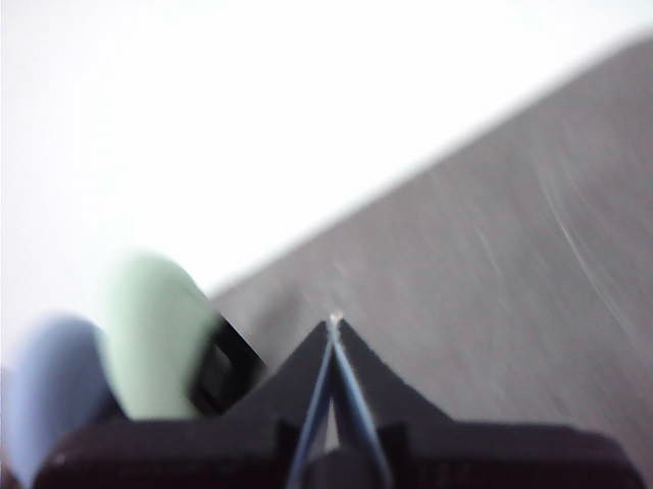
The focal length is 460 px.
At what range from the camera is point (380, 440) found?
2.84 inches

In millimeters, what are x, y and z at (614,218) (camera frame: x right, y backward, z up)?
(246, -406, 22)

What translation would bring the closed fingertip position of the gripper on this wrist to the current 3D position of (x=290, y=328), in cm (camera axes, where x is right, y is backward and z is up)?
(-5.6, -44.6, -8.2)

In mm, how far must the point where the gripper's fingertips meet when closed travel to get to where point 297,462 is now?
62

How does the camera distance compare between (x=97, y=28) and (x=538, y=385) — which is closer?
(x=538, y=385)

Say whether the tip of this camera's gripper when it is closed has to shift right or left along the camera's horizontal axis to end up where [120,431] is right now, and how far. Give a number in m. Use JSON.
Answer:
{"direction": "left", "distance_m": 0.025}

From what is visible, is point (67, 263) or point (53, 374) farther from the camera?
point (67, 263)

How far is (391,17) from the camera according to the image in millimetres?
674

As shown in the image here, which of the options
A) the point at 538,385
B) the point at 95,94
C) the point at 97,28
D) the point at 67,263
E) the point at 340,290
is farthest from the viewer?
the point at 67,263

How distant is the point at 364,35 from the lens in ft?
2.246

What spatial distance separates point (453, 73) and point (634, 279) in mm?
463

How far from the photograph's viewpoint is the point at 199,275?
2.843 feet

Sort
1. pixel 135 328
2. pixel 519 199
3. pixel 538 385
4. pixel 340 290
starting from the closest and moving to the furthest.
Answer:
pixel 538 385 → pixel 135 328 → pixel 519 199 → pixel 340 290

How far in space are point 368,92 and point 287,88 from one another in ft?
0.418

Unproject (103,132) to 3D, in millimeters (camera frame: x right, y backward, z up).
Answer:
(-374, -749, 179)

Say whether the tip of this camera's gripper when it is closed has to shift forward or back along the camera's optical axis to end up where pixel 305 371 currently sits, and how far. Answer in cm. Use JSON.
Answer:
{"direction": "back", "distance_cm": 3.8}

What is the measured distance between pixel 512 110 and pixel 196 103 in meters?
0.499

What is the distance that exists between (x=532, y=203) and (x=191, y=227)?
0.574 metres

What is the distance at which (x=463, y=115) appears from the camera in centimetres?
73.1

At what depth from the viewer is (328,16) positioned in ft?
2.211

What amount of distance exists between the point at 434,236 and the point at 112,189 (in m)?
0.564

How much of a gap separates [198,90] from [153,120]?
0.301ft

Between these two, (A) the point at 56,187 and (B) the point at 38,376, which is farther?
(A) the point at 56,187

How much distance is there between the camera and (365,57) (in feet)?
2.291

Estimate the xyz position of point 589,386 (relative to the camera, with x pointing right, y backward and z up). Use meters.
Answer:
(0.164, -0.298, -0.093)

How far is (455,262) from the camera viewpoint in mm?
489

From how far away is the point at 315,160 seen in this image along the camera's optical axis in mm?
769
